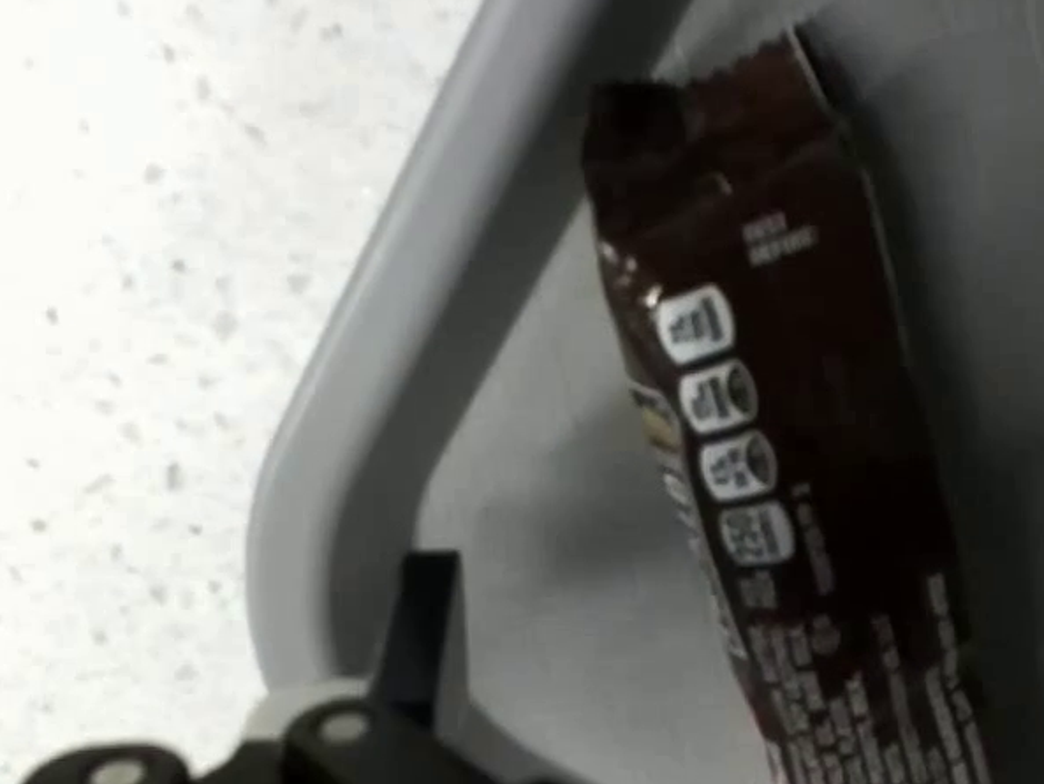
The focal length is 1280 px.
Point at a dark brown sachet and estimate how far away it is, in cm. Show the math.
Pixel: (803, 413)
Endpoints: (675, 500), (932, 441)
Size in the image = √((932 − 675)² + (500 − 441)²) = 264 px
Real size ≈ 3.0 cm
Distance = focal length × real size / size in the image = 1280 × 3.0 / 264 = 14.5 cm
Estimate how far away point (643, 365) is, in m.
0.144
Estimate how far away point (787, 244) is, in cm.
13.9
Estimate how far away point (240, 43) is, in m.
0.164
